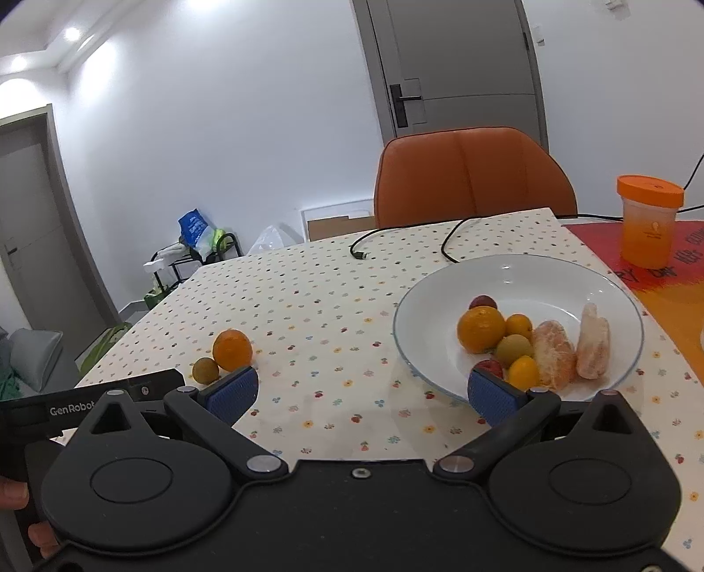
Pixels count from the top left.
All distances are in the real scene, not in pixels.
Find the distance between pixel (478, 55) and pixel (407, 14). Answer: Estimated: 413 mm.
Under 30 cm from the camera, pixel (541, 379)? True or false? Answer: True
